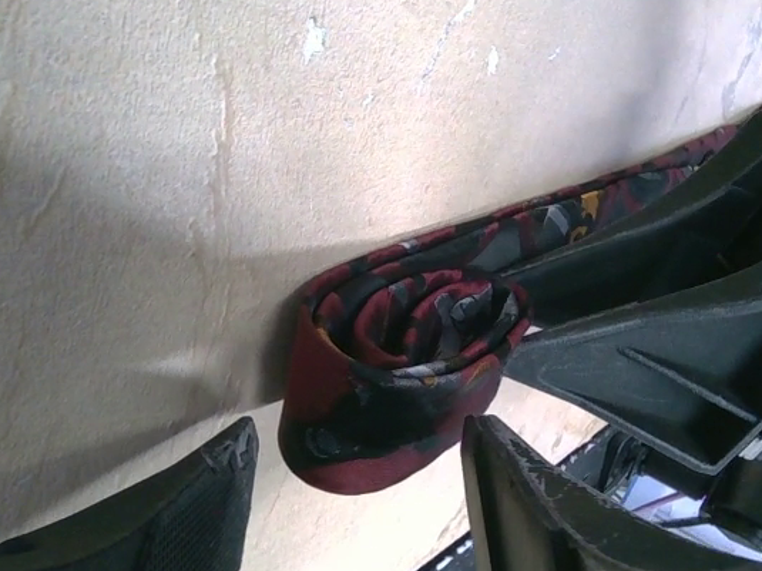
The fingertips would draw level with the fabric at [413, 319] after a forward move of 32 millimeters.
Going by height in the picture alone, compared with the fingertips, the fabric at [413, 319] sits higher.
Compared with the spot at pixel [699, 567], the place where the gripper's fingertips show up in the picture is higher.
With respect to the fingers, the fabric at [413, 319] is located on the right.
